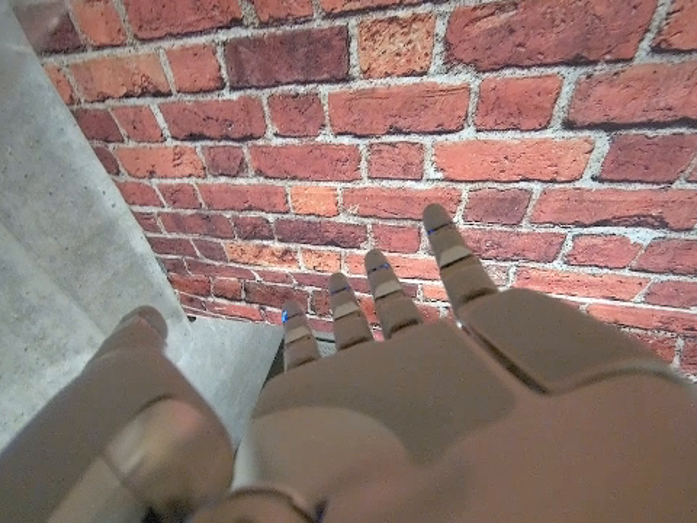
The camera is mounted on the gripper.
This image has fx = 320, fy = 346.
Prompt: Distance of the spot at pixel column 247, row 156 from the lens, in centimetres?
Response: 53.4 cm.

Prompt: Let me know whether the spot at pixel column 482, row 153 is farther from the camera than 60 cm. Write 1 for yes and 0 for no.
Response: 0

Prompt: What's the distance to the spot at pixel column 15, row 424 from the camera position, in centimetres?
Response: 56.2 cm.

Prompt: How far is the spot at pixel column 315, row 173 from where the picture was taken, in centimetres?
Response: 52.7 cm.

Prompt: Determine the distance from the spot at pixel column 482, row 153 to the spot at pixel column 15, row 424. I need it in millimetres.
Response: 934 mm.

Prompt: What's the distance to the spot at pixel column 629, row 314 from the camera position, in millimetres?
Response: 586 mm.

